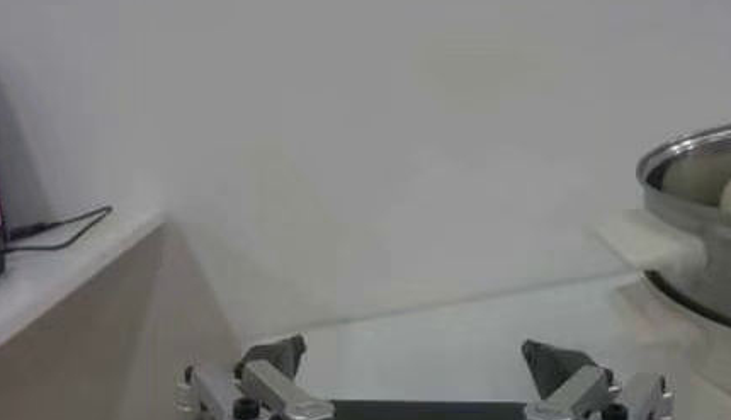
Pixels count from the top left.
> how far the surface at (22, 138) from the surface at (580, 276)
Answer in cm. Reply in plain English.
They're about 74.0 cm apart.
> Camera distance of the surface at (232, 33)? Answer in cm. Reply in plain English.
Somewhere near 66.9 cm.
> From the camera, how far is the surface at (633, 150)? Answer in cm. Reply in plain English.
67.1 cm.
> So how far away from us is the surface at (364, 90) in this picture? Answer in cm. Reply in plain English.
Estimated at 67.6 cm.
